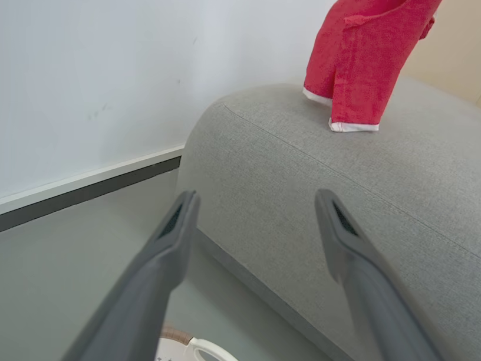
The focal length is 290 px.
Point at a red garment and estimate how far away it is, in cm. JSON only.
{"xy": [367, 39], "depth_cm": 37.9}
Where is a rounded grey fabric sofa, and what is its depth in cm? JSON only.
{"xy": [402, 198], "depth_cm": 34.7}
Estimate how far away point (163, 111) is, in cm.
68.8
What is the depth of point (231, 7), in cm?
67.6
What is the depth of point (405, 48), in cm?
37.4
